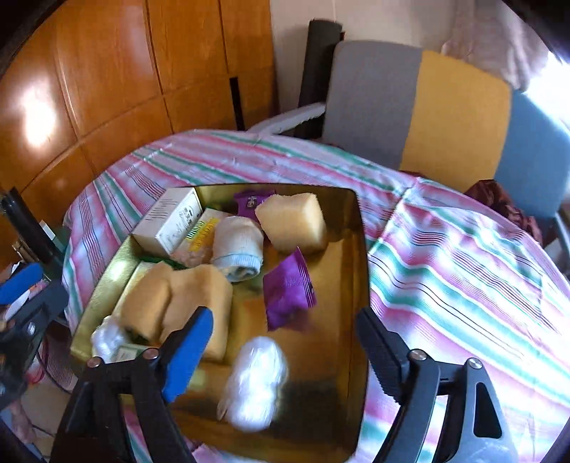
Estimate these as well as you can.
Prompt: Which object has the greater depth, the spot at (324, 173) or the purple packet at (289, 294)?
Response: spot at (324, 173)

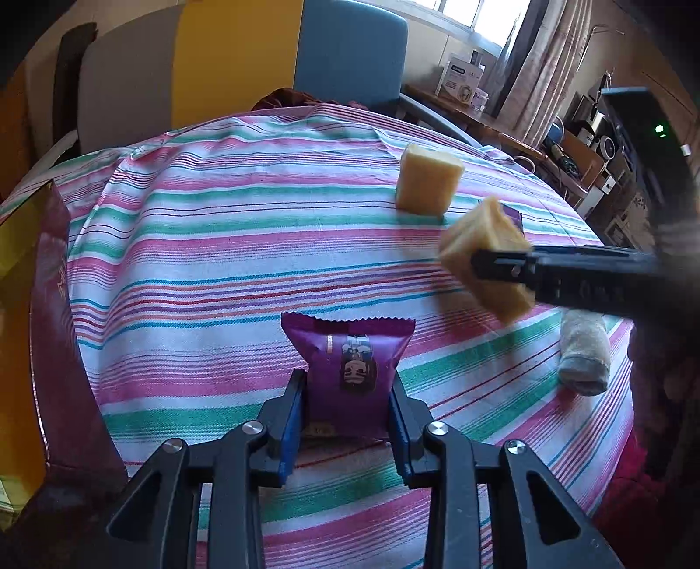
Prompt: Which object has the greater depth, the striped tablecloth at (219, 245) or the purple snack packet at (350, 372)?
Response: striped tablecloth

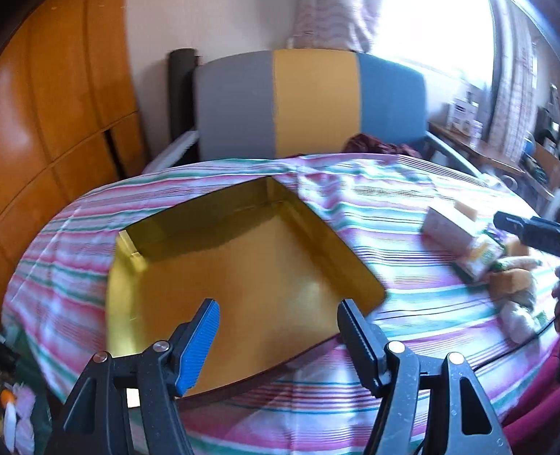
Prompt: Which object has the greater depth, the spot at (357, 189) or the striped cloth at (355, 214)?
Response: spot at (357, 189)

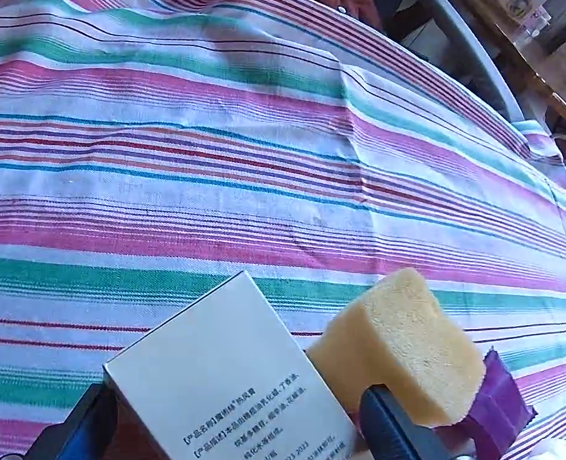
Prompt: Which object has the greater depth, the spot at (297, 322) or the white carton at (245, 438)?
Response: spot at (297, 322)

